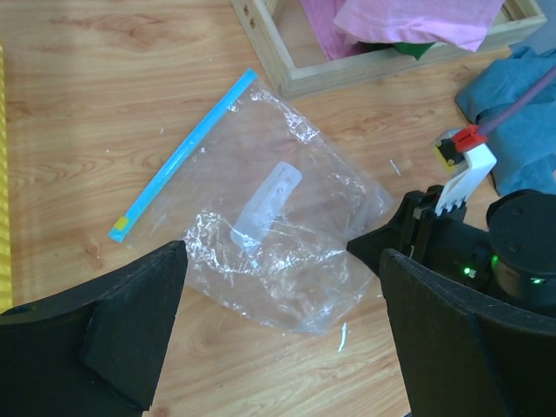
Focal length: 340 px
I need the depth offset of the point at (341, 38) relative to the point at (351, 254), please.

About 7.1 centimetres

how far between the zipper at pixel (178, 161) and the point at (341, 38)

About 30.7 centimetres

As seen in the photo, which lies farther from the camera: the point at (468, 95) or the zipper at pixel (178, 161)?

The point at (468, 95)

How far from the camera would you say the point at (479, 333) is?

About 7.3 centimetres

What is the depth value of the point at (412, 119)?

About 52.6 centimetres

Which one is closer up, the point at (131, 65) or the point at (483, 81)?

The point at (131, 65)

